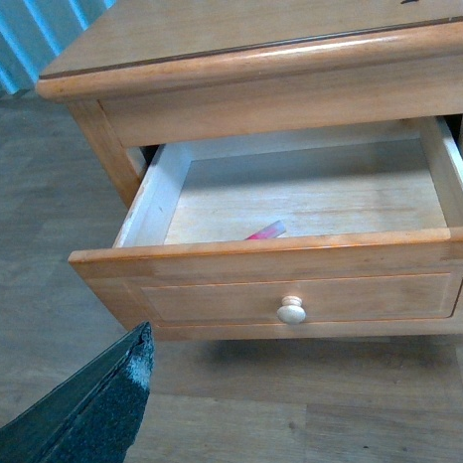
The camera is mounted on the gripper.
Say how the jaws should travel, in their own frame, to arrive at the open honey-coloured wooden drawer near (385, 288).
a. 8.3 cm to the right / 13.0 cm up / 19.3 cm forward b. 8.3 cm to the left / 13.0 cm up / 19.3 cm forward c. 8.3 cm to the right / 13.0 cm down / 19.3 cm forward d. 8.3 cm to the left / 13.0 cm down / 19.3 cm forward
c
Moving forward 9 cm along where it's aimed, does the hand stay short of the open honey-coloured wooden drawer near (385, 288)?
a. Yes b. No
a
